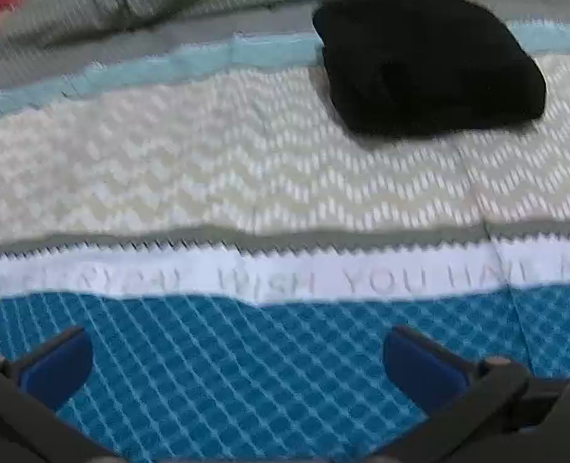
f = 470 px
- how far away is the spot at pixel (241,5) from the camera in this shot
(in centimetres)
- 67.5 centimetres
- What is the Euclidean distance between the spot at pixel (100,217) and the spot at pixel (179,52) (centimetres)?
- 34.2 centimetres
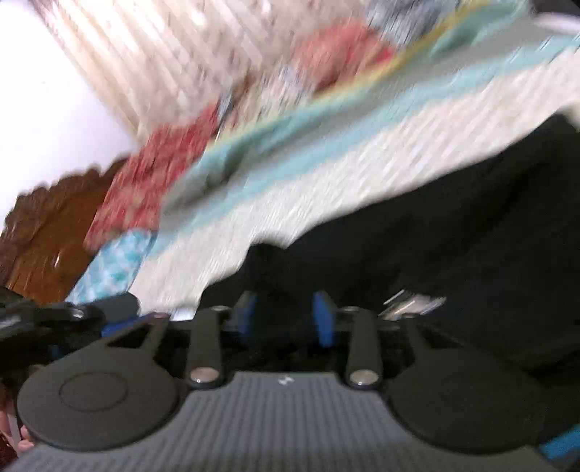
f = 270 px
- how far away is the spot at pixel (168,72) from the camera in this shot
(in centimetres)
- 126.5 centimetres
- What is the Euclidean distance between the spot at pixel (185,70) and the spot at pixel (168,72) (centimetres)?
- 11.7 centimetres
